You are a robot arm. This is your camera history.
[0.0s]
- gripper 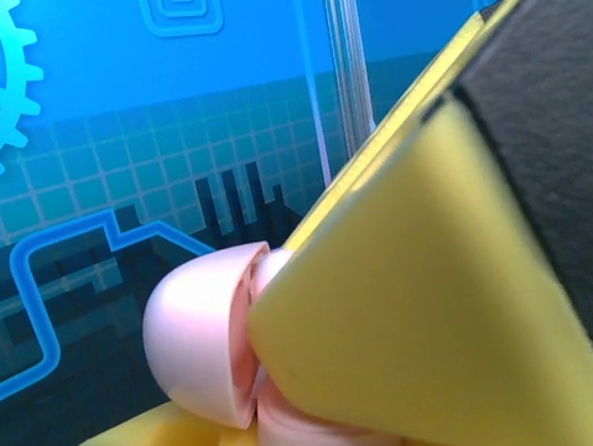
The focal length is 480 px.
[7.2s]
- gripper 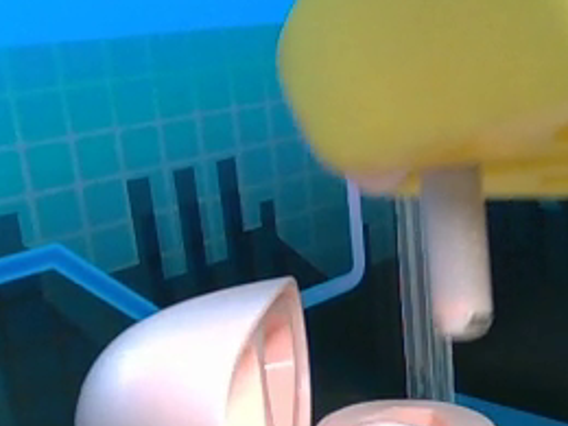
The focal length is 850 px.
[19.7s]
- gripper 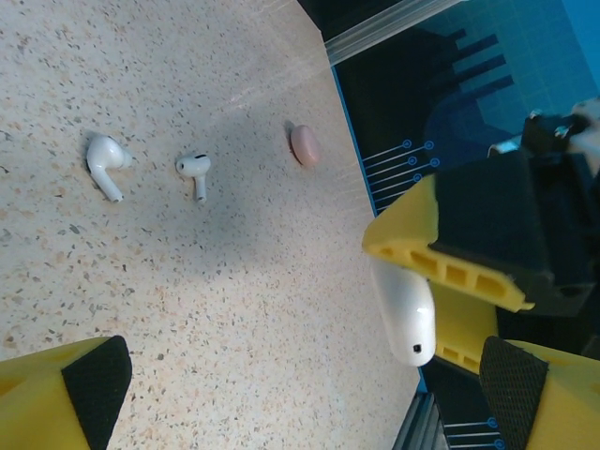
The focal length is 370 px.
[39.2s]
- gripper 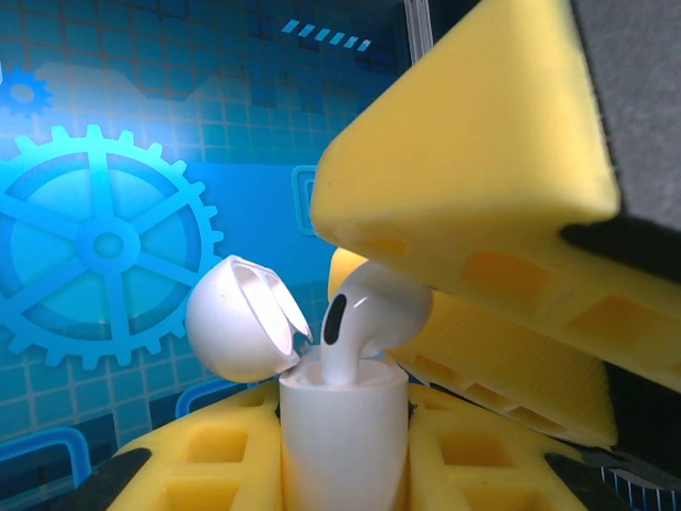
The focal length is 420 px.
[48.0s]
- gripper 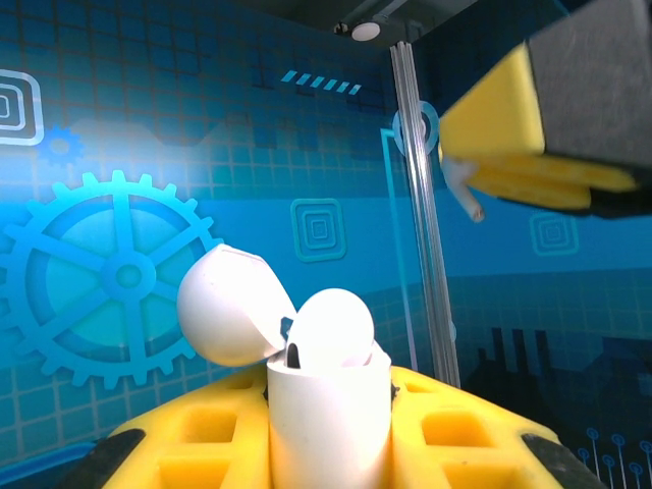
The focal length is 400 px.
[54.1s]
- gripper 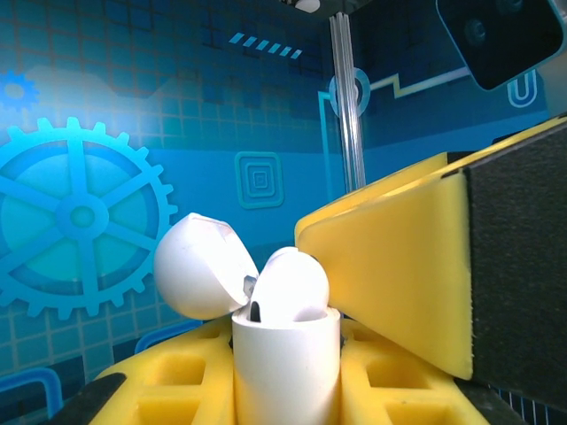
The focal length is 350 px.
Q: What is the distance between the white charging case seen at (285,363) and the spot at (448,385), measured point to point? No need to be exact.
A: 0.03 m.
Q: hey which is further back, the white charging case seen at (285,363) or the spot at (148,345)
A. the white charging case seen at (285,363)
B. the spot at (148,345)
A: B. the spot at (148,345)
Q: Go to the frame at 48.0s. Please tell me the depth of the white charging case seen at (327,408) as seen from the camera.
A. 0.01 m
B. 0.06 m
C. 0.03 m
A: B. 0.06 m
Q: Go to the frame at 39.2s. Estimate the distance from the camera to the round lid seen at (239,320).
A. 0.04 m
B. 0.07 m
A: B. 0.07 m
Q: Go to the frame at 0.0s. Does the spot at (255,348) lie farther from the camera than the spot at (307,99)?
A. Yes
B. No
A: B. No
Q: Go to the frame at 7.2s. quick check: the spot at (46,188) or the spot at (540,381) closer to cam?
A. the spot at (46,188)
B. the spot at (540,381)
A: A. the spot at (46,188)
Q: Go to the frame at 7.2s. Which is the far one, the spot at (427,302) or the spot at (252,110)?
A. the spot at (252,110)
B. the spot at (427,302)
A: B. the spot at (427,302)
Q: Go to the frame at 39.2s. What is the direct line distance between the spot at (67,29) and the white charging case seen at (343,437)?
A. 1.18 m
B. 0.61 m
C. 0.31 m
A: B. 0.61 m
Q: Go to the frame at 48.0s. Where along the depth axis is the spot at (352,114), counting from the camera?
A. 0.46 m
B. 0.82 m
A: B. 0.82 m
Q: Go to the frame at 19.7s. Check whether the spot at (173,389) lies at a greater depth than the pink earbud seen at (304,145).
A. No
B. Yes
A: A. No
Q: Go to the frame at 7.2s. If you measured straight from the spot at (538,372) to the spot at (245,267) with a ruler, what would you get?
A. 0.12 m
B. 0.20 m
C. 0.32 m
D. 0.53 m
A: C. 0.32 m
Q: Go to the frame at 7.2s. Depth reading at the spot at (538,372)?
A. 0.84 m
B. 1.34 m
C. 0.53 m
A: A. 0.84 m
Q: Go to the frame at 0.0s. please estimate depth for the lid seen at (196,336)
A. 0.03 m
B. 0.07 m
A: B. 0.07 m
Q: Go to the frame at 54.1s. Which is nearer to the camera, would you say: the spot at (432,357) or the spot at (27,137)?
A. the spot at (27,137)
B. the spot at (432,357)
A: B. the spot at (432,357)
